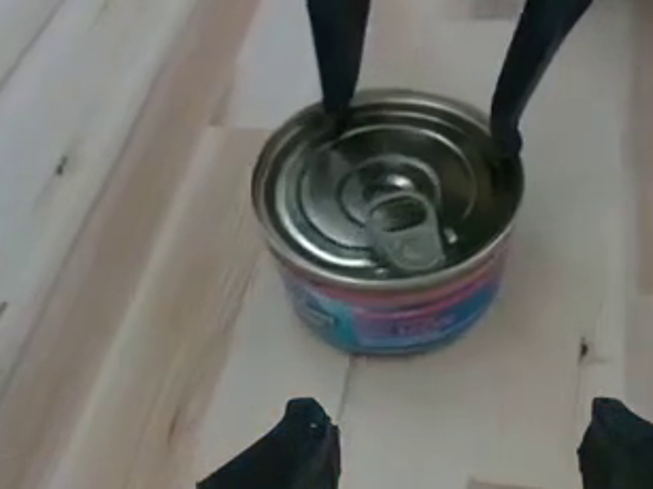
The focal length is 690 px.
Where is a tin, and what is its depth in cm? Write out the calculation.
Position in the image: (383, 190)
Edge pixels: (278, 263), (520, 169)
Apparent size = sqrt((520 - 278)^2 + (263 - 169)^2) = 260 px
Actual size: about 8.4 cm
Distance from the camera = focal length * actual size / apparent size = 690 * 8.4 / 260 = 22.3 cm
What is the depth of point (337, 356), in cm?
23.6
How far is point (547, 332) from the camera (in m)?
0.234
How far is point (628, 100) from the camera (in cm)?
29.1
